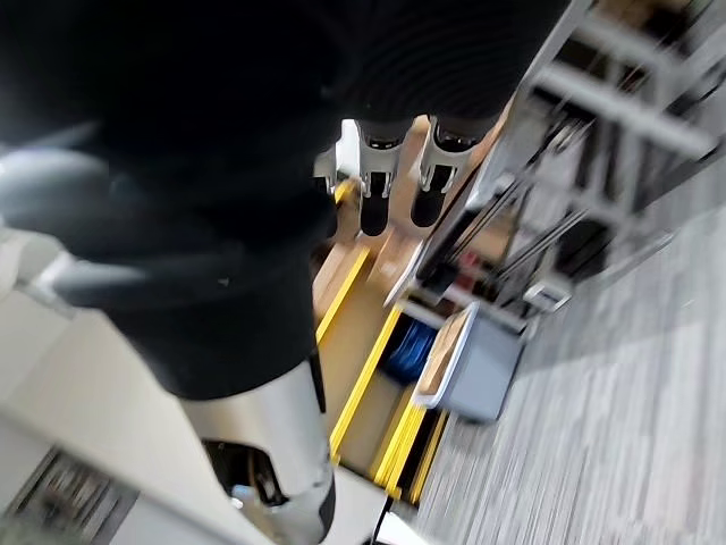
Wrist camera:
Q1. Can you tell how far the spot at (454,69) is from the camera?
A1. Roughly 5.9 cm

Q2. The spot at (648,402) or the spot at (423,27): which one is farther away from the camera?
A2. The spot at (648,402)

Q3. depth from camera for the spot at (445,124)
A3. Roughly 9.0 cm

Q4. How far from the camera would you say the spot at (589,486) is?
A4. Roughly 93.7 cm

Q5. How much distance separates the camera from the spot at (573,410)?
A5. Roughly 113.0 cm

